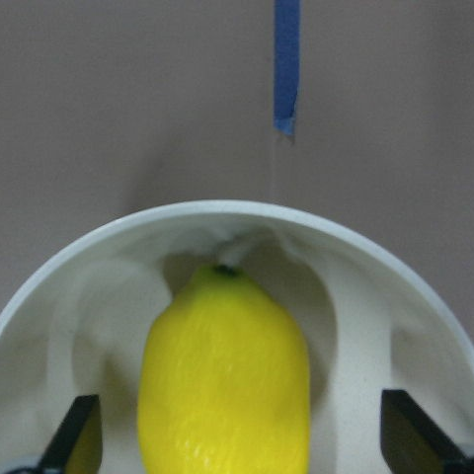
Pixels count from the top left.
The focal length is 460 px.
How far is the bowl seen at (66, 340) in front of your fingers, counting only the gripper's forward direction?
2.2 centimeters.
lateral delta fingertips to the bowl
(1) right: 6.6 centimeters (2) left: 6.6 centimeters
(2) left: 6.6 centimeters
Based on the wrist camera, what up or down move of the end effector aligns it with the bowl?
Up: 1.5 centimeters.
